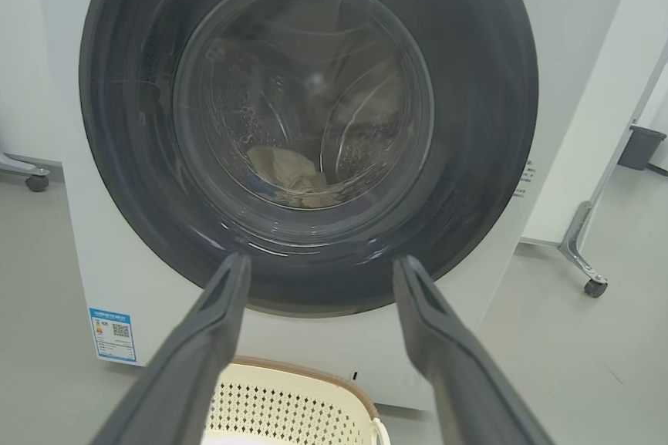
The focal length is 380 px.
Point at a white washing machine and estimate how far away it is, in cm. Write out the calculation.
Location: (318, 89)
Opposite edges: (65, 174), (544, 174)
Size in the image = 544 - 65 = 479 px
Physical size ≈ 58.2 cm
Distance = focal length * physical size / size in the image = 380 * 58.2 / 479 = 46.2 cm
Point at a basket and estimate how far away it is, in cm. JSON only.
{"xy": [294, 429], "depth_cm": 55.6}
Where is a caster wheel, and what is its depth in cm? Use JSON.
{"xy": [37, 183], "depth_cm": 122.0}
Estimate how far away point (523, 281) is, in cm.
112.1
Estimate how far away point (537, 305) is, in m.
1.01
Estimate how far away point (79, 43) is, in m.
0.39
